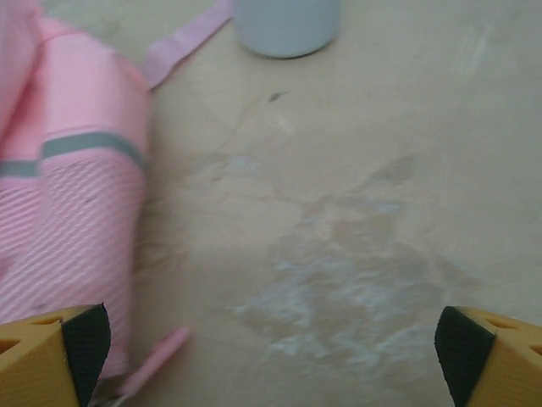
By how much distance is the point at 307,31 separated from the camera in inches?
8.25

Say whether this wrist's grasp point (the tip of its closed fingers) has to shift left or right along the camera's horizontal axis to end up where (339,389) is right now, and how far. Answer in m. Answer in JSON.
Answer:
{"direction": "right", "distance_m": 0.024}

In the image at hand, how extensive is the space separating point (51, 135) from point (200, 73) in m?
0.117

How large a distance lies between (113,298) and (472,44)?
0.853ft

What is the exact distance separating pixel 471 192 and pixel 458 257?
36mm

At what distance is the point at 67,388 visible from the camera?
0.256ft

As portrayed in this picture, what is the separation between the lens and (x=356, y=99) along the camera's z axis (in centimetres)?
20.1

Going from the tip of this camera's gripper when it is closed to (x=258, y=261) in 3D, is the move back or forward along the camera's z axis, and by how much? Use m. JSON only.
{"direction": "forward", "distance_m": 0.054}

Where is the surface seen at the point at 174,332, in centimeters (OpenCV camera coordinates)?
(-3.7, 5.2, 13.2)

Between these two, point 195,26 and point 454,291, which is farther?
point 195,26

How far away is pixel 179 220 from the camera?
163mm

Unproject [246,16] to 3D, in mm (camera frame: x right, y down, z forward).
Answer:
(-15, -119, 213)

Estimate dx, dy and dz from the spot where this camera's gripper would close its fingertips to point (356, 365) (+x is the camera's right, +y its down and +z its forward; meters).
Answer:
(0.032, 0.026, 0.028)

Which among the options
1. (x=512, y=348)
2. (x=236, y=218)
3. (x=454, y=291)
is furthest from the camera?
(x=236, y=218)

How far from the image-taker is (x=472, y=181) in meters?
0.162

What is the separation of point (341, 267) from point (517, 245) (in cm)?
7.7

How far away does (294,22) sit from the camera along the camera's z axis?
0.666ft

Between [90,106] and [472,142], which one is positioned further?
[472,142]

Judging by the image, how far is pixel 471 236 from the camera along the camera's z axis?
14.6 cm

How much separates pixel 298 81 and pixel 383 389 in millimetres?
175

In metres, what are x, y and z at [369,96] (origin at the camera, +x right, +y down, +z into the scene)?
(0.061, -0.064, 0.202)

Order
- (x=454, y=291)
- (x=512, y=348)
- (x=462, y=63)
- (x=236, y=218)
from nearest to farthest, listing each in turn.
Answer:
(x=512, y=348)
(x=454, y=291)
(x=236, y=218)
(x=462, y=63)

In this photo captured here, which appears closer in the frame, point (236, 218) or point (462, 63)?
point (236, 218)

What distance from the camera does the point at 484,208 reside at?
0.154 m

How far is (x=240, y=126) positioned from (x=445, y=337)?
0.484 ft

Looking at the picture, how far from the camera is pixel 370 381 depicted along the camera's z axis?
119mm

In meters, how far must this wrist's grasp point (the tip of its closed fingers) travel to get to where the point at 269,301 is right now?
0.044
